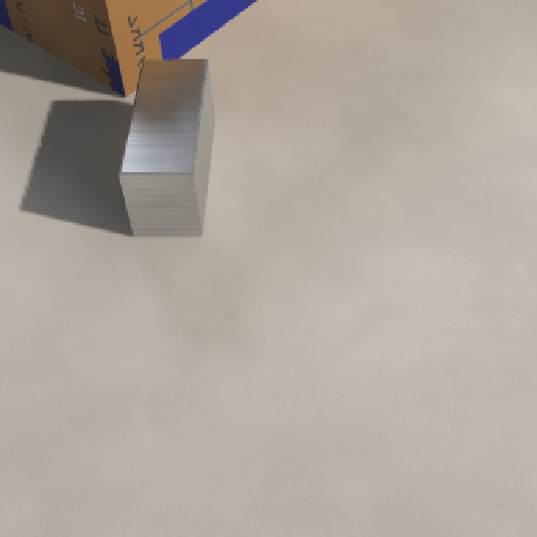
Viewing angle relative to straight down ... 37 deg
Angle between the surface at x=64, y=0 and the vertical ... 0 deg
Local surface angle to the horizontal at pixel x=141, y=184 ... 90 deg
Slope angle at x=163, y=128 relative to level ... 0 deg
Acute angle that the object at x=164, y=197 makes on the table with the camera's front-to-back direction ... 5 deg
